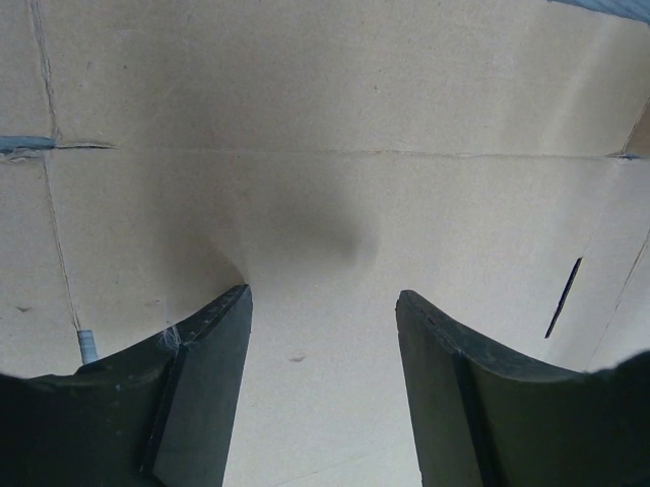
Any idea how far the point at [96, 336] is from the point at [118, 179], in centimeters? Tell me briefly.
roughly 5.6 centimetres
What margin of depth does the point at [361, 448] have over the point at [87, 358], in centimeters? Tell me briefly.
About 9.5 centimetres.
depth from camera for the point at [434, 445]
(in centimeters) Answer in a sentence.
It's roughly 9.6 centimetres from the lens.
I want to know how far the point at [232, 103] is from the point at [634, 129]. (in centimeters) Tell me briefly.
Straight line: 20.9 centimetres.
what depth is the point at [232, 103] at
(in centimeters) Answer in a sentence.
The depth is 11.9 centimetres.
